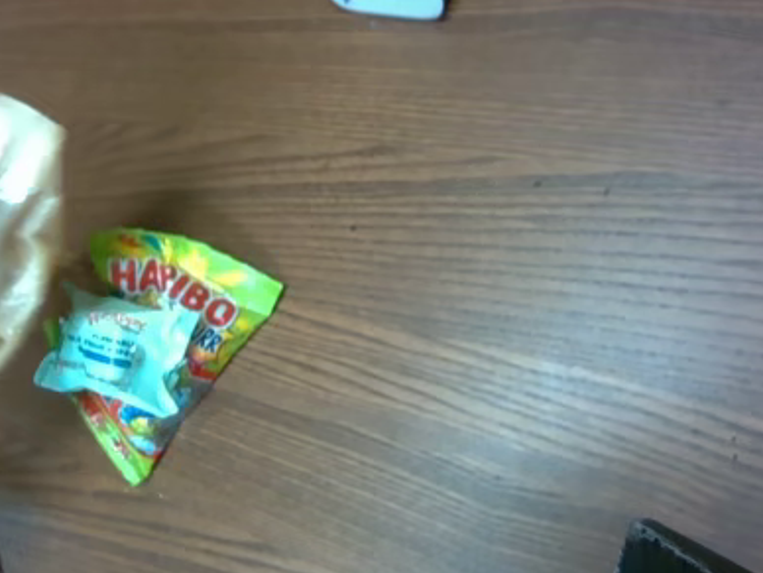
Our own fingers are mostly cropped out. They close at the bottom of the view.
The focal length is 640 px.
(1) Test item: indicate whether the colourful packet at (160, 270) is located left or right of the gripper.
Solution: Left
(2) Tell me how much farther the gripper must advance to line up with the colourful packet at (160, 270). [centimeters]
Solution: Around 34.9 cm
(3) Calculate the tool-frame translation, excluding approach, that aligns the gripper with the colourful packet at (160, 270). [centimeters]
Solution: Left by 10.4 cm; down by 8.5 cm
